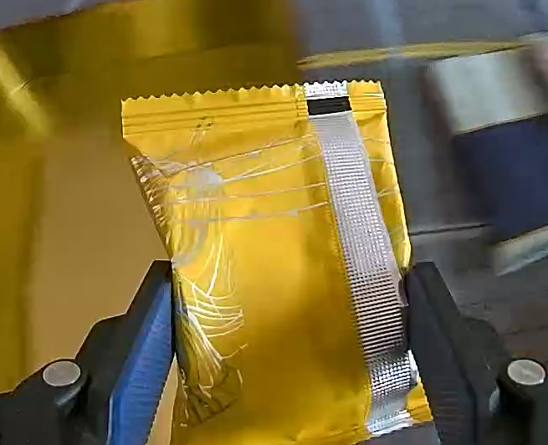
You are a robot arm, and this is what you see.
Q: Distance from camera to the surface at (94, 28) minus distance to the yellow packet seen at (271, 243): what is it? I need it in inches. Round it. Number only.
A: 5
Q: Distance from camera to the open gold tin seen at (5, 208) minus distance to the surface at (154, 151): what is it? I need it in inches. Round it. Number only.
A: 5
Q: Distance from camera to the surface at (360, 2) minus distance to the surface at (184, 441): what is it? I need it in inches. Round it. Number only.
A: 8
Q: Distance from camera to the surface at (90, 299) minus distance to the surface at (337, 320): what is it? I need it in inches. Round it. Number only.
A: 5
